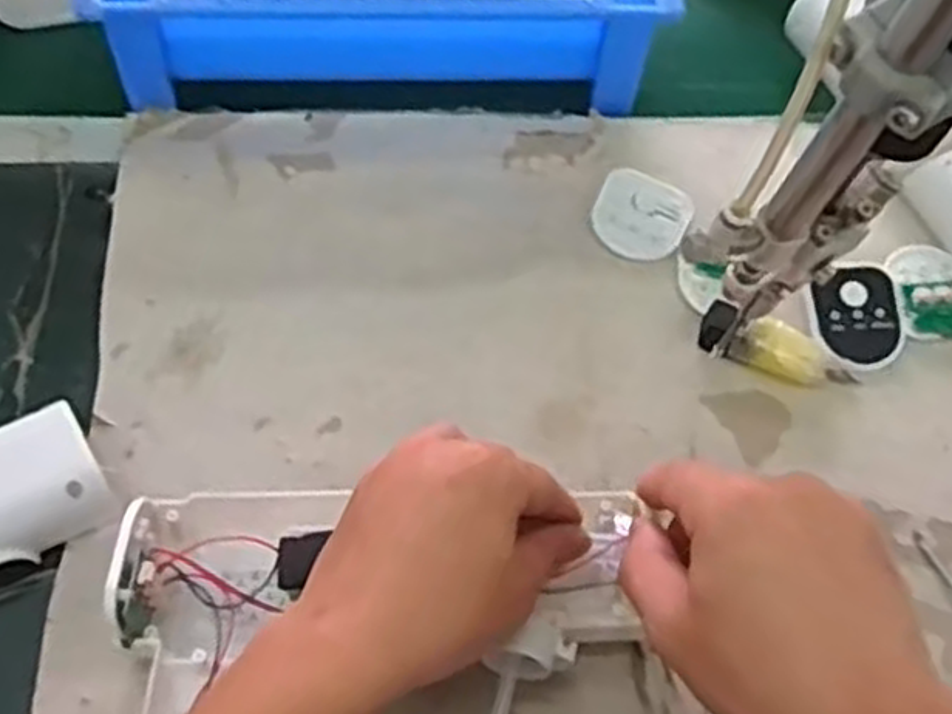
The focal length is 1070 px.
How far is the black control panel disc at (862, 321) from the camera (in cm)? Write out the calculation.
Edges: (856, 265), (856, 378)
True span ≈ 5.7 cm
Span in the image = 378 − 265 = 113 px
Distance from the camera = focal length × true span ÷ span in the image = 1070 × 5.7 ÷ 113 = 54.0 cm
